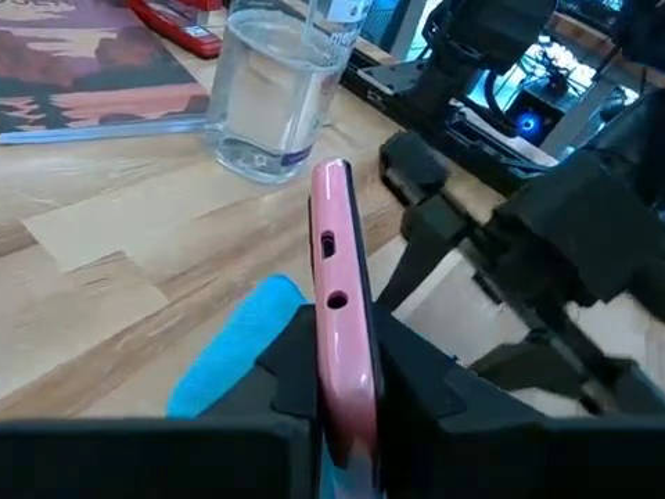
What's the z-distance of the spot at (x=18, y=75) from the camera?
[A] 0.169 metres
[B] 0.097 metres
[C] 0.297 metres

C

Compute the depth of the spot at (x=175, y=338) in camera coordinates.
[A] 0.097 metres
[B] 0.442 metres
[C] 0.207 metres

C

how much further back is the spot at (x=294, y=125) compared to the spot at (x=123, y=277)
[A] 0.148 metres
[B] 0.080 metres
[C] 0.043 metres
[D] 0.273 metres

B

